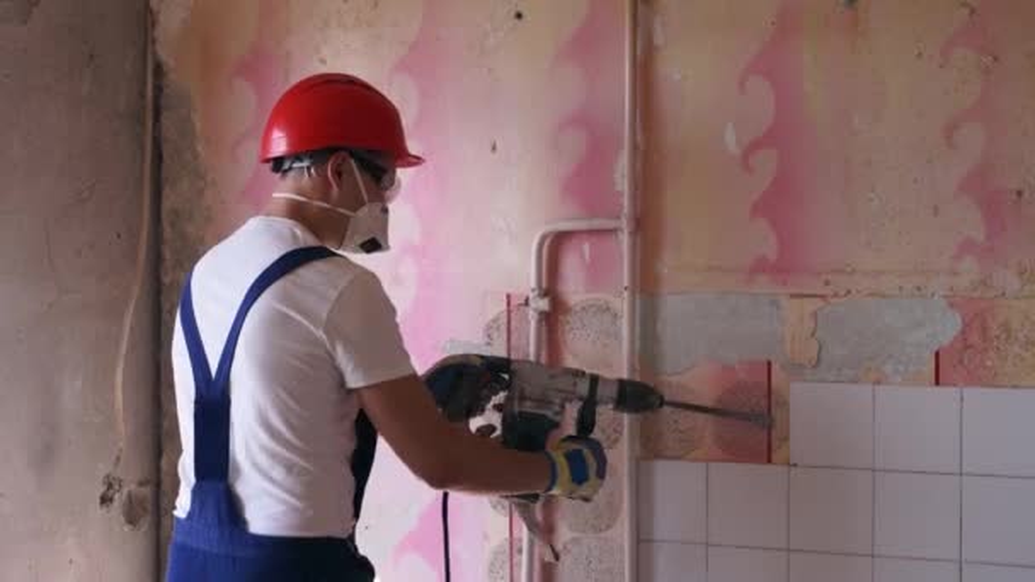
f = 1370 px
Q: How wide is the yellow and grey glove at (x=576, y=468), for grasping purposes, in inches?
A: approximately 4.4 in
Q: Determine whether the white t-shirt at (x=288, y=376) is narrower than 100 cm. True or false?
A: true
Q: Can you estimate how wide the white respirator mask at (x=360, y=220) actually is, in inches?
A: approximately 5.9 in
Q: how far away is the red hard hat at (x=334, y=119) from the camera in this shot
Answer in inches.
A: approximately 90.5 in
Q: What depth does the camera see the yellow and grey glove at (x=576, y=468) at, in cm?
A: approximately 247.9 cm
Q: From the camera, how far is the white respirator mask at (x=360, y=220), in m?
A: approximately 2.315 m
